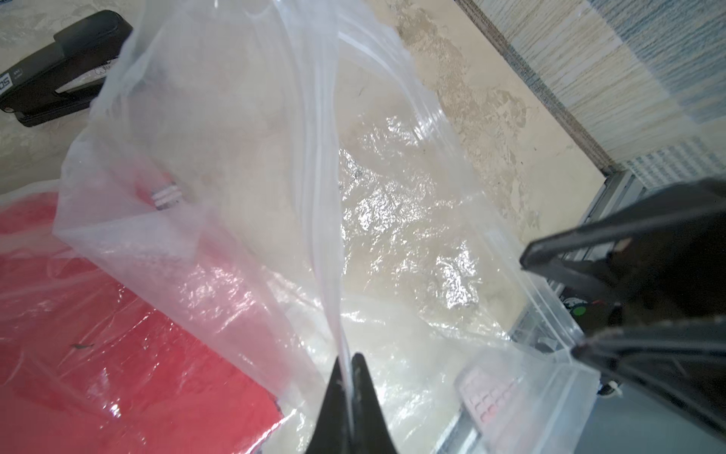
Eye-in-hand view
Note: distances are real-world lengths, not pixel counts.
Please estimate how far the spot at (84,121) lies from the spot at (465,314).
51.7 cm
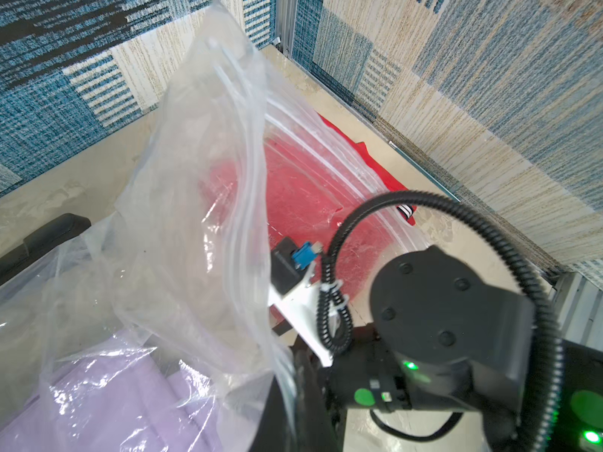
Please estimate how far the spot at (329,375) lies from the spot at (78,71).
49.7 cm
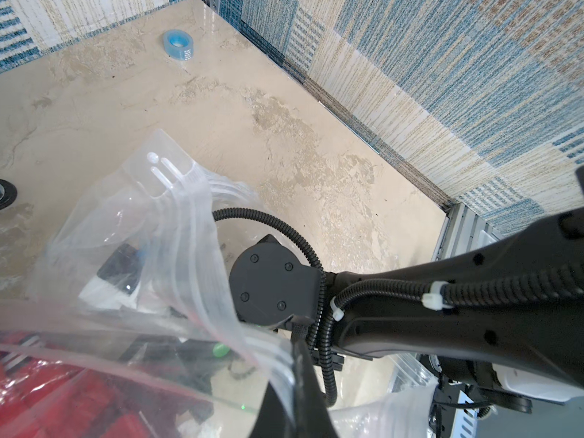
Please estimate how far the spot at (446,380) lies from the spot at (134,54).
72.3 cm
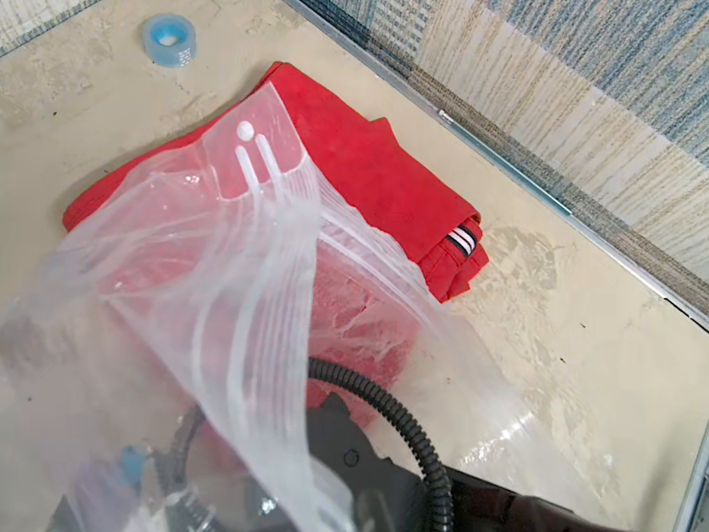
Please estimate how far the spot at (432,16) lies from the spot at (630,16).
20.1 cm
